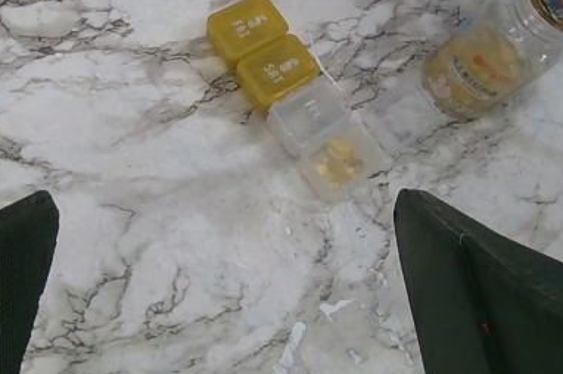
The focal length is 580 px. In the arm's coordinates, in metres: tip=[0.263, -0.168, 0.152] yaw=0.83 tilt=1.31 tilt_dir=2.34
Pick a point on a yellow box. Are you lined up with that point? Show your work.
Yellow box: pixel (283, 65)
Going straight down, the gripper lands at: (166, 290)
Error right in the picture ≈ 0.052 m
Error up in the picture ≈ 0.114 m
Picture right, in the arm's axes = (cos(yaw), sin(yaw)) = (cos(0.83), sin(0.83)) = (0.675, 0.738)
Picture up, in the arm's axes = (-sin(yaw), cos(yaw)) = (-0.738, 0.675)
Move = error right · picture right + error up · picture up = 0.052 · (0.675, 0.738) + 0.114 · (-0.738, 0.675) = (-0.049, 0.115) m
Goal = tip + move = (0.263, -0.168) + (-0.049, 0.115) = (0.214, -0.053) m
Length of the move = √((-0.049)² + 0.115²) = 0.125 m
Lined up (within 0.02 m)? 0.125 ≥ 0.02, so no
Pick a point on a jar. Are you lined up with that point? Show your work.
Jar: pixel (509, 43)
Going straight down, the gripper lands at: (166, 290)
Error right in the picture ≈ 0.158 m
Error up in the picture ≈ 0.116 m
Picture right, in the arm's axes = (cos(yaw), sin(yaw)) = (cos(0.83), sin(0.83)) = (0.675, 0.738)
Picture up, in the arm's axes = (-sin(yaw), cos(yaw)) = (-0.738, 0.675)
Move = error right · picture right + error up · picture up = 0.158 · (0.675, 0.738) + 0.116 · (-0.738, 0.675) = (0.021, 0.195) m
Goal = tip + move = (0.263, -0.168) + (0.021, 0.195) = (0.284, 0.027) m
Length of the move = √(0.021² + 0.195²) = 0.196 m
Lined up (within 0.02 m)? 0.196 ≥ 0.02, so no
